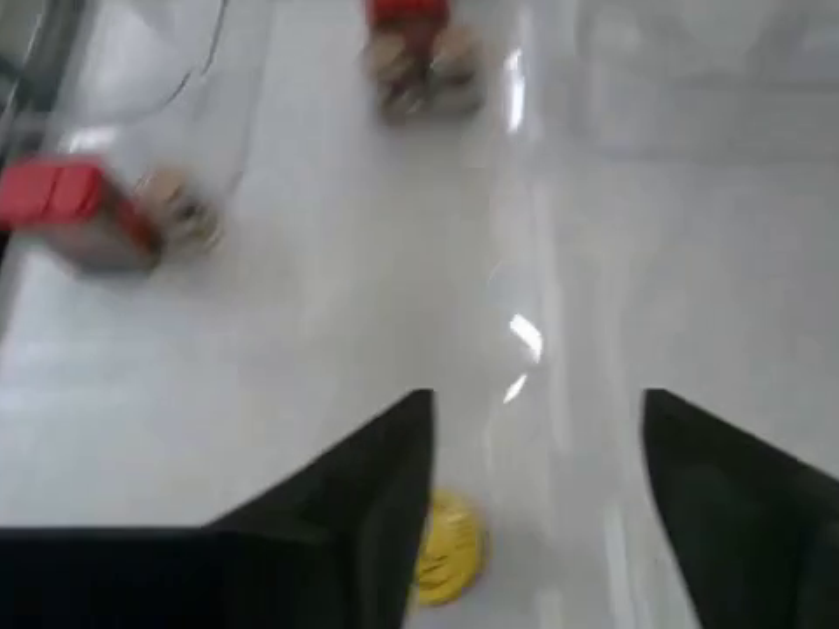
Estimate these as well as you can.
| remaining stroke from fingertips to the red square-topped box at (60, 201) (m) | 0.258 |
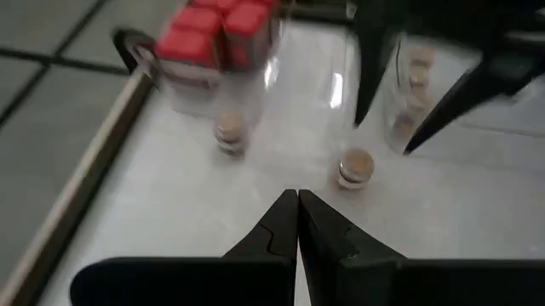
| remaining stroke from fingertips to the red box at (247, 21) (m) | 0.327 |
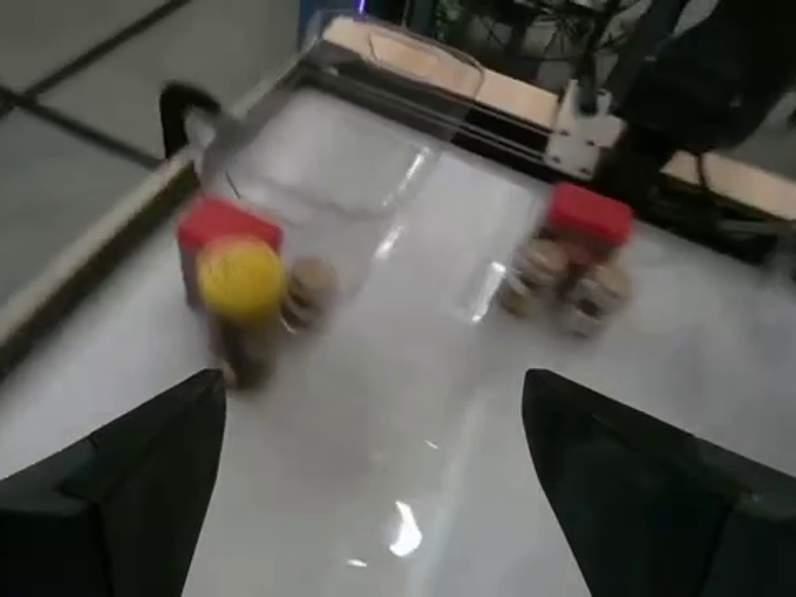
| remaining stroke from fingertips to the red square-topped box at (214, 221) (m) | 0.264 |
